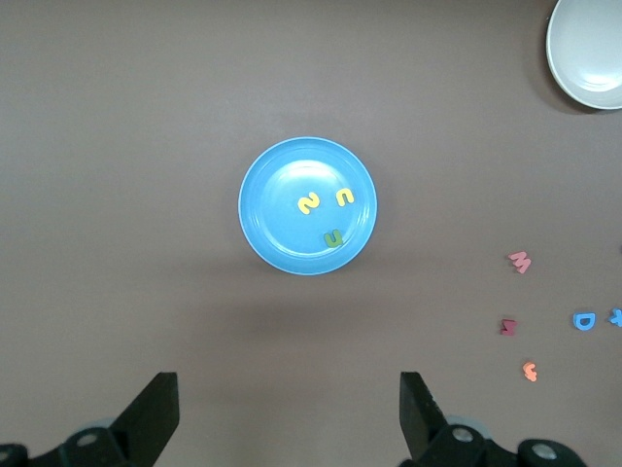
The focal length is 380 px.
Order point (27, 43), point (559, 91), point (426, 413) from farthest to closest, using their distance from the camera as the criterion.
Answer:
point (559, 91) > point (27, 43) > point (426, 413)

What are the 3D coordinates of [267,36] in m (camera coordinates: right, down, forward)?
(-0.065, -0.282, 0.525)

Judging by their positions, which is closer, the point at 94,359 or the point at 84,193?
the point at 84,193

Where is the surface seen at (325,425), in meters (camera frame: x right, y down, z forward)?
(0.018, 0.308, 0.616)

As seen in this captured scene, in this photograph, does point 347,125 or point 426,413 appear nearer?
point 426,413

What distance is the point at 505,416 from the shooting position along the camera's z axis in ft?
2.067

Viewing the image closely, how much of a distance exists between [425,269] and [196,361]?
0.385 metres

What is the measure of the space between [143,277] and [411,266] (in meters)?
0.409

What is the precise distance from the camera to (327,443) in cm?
62.0

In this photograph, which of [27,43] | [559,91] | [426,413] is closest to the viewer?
[426,413]

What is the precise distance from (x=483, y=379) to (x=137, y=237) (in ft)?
1.949

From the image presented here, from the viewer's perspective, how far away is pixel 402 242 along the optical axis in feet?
1.895

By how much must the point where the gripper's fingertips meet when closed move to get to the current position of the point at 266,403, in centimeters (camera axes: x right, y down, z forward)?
(-6.6, 20.4, 44.1)

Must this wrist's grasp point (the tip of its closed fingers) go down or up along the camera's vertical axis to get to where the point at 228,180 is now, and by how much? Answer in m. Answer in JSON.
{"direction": "up", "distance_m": 0.146}

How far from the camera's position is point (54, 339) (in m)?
0.573

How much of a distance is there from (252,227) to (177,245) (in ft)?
0.390

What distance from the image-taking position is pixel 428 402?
0.123 metres

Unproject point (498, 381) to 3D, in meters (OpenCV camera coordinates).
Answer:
(0.306, 0.239, 0.620)

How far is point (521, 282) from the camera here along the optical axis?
23.49 inches

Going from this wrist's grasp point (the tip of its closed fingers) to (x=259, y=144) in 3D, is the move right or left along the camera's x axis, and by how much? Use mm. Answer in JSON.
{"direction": "left", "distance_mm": 68}

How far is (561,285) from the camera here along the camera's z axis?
1.971ft

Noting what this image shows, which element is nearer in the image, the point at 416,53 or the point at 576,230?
the point at 416,53

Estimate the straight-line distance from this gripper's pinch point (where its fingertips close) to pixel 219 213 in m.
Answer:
0.426

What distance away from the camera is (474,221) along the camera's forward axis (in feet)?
1.897

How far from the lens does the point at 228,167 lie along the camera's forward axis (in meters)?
0.549

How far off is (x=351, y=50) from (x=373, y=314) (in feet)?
1.294

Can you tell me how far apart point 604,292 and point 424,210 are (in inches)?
13.07
